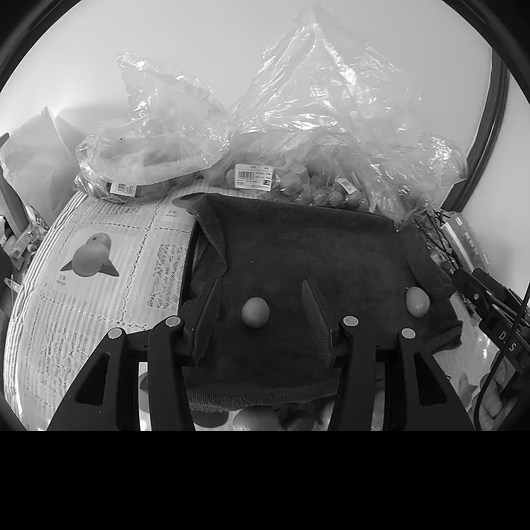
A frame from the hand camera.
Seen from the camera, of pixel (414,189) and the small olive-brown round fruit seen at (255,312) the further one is pixel (414,189).
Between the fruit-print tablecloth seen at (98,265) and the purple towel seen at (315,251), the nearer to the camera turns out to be the fruit-print tablecloth.
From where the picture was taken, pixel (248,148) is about 25.2 cm away.
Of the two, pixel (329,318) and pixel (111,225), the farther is pixel (111,225).
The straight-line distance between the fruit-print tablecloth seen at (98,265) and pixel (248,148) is 23.4 cm.
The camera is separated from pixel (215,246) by 19.9 cm.
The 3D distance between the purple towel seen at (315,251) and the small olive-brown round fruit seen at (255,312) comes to 12.2 cm.
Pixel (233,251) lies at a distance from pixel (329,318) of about 15.4 cm.
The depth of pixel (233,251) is 22.0 cm.
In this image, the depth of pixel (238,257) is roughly 21.6 cm.
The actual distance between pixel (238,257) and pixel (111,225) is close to 17.4 cm.
